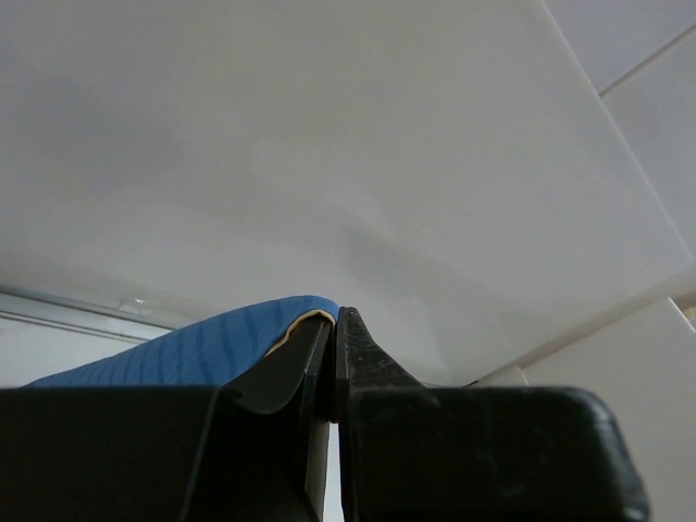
- Let me know the depth of the spot at (557, 162).
- Approximately 47.4 cm
- Checking: how far is the spot at (631, 345) from my camera right now?
- Approximately 82.4 cm
- How far does the spot at (61, 190) lie from the point of view of this shot?
- Approximately 38.6 cm
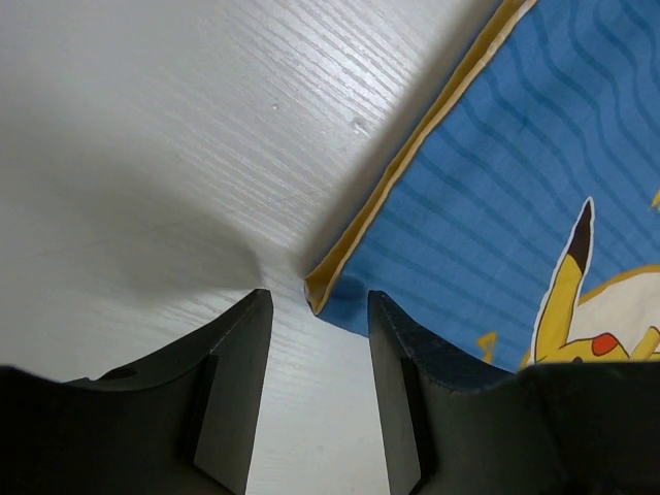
- Let me know the depth of the spot at (14, 285).
- Approximately 12.2 cm
- Checking: how far is the spot at (336, 294) from my camera right now?
- Approximately 16.2 cm
- How far does the spot at (550, 248) lie from the point of view of this shot?
- Approximately 20.0 cm
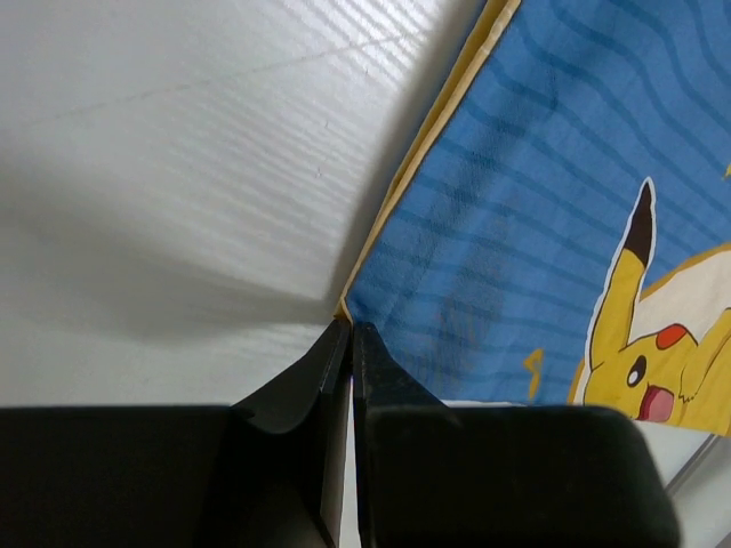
- Let me know the depth of the spot at (594, 154).
- Approximately 15.7 cm
- Checking: how far is the spot at (93, 58) from my camera right now?
- Approximately 9.3 cm
- How far does the spot at (113, 309) lie from the point of view of this shot?
- Approximately 12.1 cm
